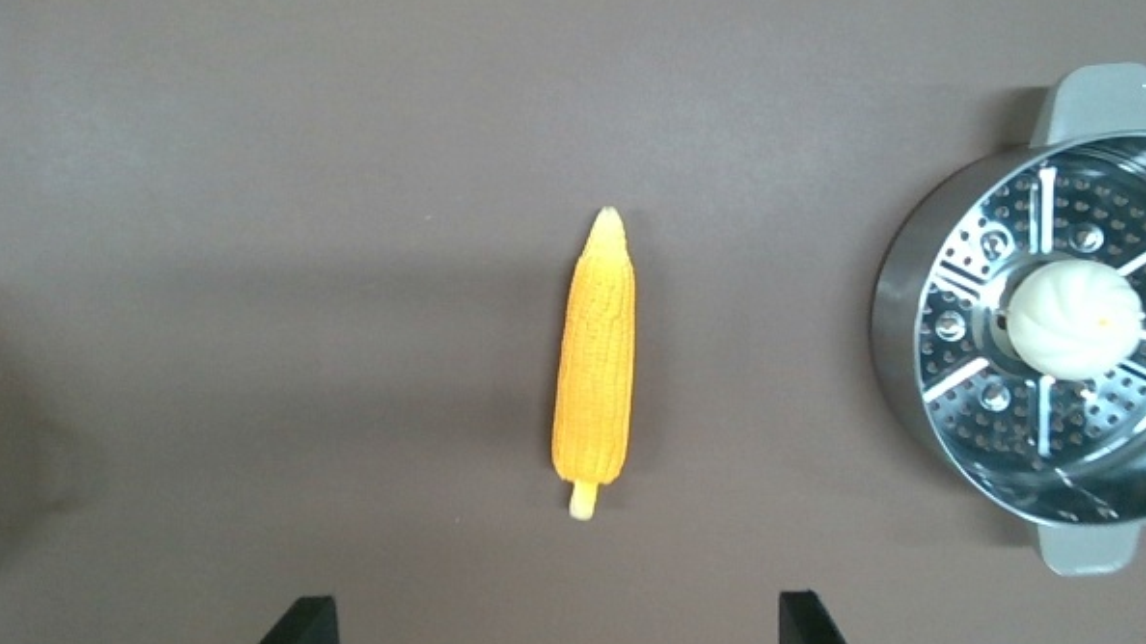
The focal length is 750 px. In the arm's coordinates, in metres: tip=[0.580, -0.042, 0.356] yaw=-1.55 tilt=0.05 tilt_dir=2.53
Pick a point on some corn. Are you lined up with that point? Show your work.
Corn: pixel (599, 330)
Where the gripper would land: (603, 348)
Gap right in the picture ≈ -0.004 m
Gap up in the picture ≈ 0.012 m
Picture right, in the arm's axes = (cos(yaw), sin(yaw)) = (cos(-1.55), sin(-1.55)) = (0.021, -1.000)
Picture up, in the arm's axes = (-sin(yaw), cos(yaw)) = (1.000, 0.021)
Move = gap right * picture right + gap up * picture up = -0.004 * (0.021, -1.000) + 0.012 * (1.000, 0.021) = (0.012, 0.004) m
New position = tip + move = (0.580, -0.042) + (0.012, 0.004) = (0.592, -0.038) m
Distance to move = sqrt(0.012^2 + 0.004^2) = 0.013 m
Lined up (within 0.02 m)? 0.013 < 0.02, so yes
